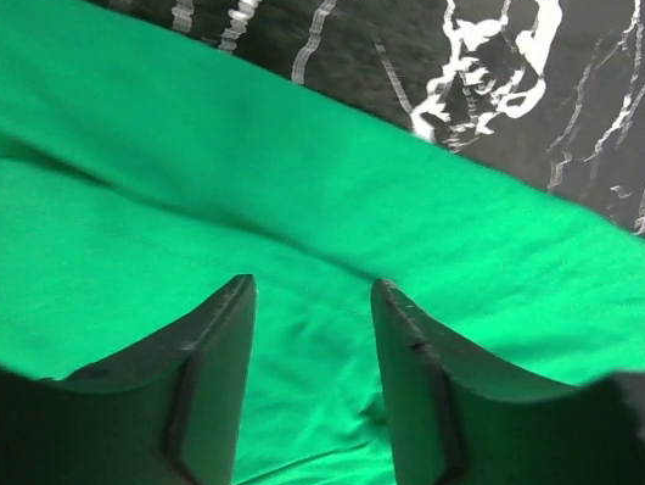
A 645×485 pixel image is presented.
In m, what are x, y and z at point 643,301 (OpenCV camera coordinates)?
(0.188, 0.035, 0.277)

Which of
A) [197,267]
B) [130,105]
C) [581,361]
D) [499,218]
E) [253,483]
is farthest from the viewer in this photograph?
[581,361]

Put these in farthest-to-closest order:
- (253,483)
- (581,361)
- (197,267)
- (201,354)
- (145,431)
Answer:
(581,361), (253,483), (197,267), (201,354), (145,431)

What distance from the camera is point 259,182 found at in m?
0.18

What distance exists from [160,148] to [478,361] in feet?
0.43

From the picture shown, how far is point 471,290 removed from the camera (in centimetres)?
23.4

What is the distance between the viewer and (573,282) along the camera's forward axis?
25.2 cm

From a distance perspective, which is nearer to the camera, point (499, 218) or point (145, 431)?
point (145, 431)

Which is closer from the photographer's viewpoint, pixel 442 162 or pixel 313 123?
pixel 313 123

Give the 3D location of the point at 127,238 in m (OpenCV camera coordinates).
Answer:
(-0.073, -0.002, 0.176)

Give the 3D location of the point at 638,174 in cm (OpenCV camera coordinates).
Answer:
(16.3, -3.5, 24.2)

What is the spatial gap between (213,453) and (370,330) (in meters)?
0.13

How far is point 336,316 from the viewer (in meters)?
0.21

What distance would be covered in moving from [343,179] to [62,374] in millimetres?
135

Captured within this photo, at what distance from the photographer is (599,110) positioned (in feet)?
0.72

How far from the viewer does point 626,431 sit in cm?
3.5

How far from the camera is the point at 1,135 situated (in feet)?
0.50

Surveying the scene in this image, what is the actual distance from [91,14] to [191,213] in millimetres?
74

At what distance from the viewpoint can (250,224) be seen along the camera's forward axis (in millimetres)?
190

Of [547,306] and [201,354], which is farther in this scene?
[547,306]

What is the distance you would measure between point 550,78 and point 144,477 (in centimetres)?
21.4

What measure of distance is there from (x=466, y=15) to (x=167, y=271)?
0.15 meters

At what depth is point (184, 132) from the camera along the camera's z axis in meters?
0.17
